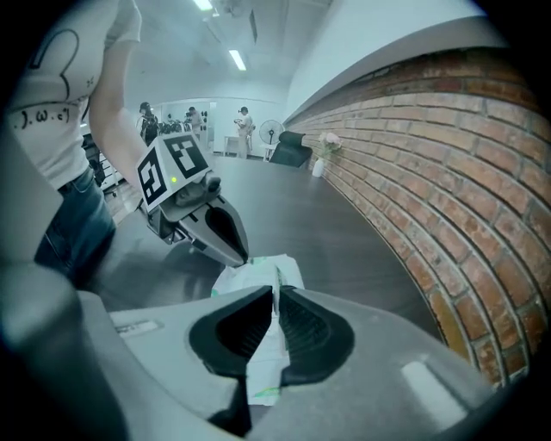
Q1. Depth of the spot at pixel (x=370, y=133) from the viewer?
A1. 46.9 cm

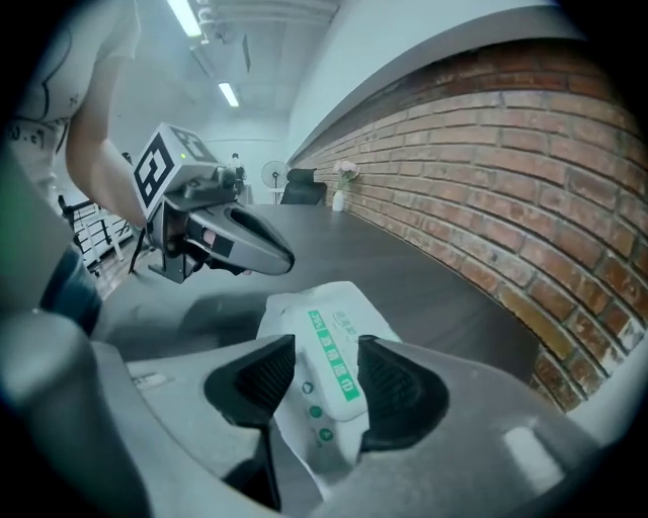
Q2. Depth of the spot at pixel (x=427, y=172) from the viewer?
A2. 42.1 cm

